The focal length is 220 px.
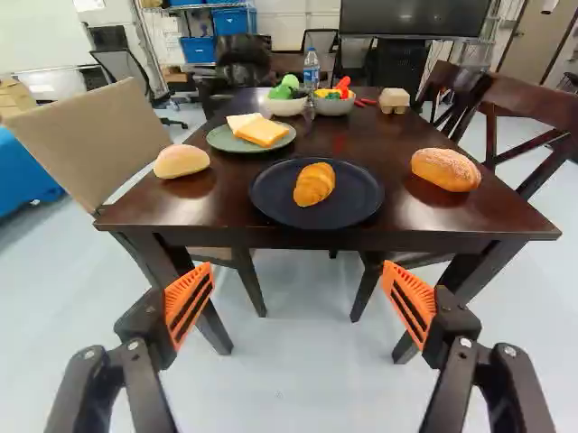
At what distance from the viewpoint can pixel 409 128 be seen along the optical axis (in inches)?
26.34

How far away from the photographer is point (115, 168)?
25.91 inches

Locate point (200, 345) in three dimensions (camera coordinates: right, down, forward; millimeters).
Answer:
(-380, 459, 829)

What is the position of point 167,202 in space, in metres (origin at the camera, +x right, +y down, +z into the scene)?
(-0.230, -0.042, 0.378)

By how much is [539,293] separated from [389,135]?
43.37 inches

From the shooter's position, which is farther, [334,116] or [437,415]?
[334,116]

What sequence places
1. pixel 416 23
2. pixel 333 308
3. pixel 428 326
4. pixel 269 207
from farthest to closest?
pixel 416 23, pixel 333 308, pixel 269 207, pixel 428 326

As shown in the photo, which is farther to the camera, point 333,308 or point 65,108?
point 333,308

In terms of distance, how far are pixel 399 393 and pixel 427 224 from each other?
69.6 cm

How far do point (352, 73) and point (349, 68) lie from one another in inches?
3.50

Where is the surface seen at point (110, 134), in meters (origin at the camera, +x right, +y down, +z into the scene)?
(-0.579, -0.283, 0.650)

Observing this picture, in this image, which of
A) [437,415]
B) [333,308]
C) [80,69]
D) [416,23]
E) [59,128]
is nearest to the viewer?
[437,415]

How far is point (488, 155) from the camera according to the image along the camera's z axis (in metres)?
0.706

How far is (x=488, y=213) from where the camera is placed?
352mm

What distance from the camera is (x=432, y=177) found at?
0.413m

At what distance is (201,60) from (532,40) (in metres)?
5.115

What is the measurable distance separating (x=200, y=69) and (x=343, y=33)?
6.408ft

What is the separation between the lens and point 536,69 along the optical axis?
3.371m

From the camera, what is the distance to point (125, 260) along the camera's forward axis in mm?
1149

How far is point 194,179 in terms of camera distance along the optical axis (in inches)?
17.10

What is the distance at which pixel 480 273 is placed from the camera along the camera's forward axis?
43.0cm

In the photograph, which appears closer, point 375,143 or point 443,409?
point 443,409

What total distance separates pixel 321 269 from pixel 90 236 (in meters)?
1.405
